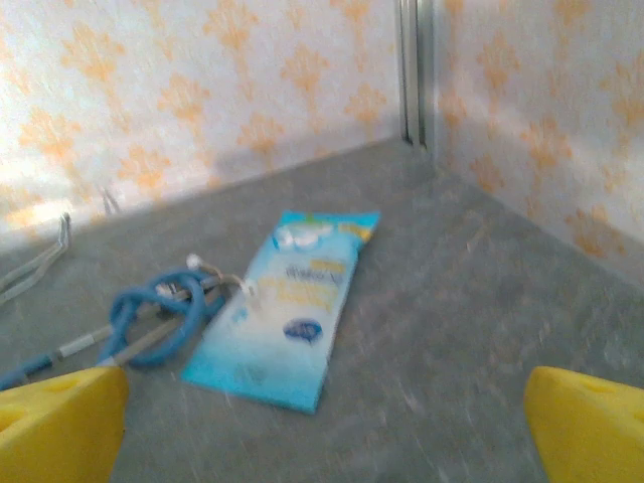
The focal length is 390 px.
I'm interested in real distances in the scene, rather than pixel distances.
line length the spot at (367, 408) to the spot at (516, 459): 7 cm
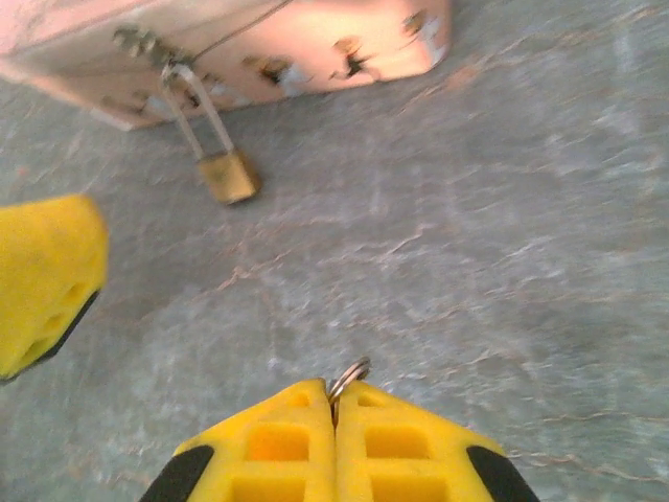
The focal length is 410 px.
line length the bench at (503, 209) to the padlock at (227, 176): 14 cm
